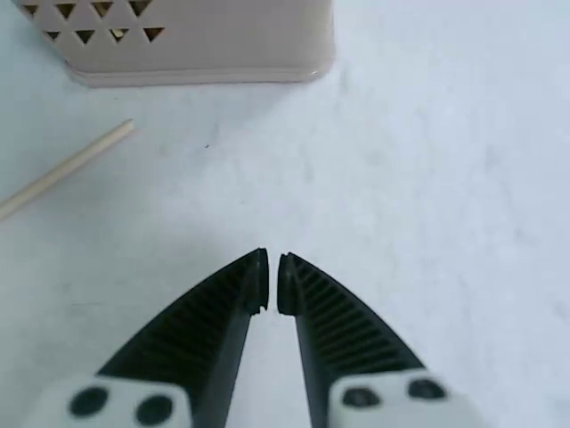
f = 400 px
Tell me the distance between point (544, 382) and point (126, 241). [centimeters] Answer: Around 19.0cm
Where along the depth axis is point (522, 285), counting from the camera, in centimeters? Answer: Around 17.6cm
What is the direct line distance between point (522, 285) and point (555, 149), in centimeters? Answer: Around 7.1cm
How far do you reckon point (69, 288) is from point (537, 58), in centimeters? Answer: Around 25.8cm
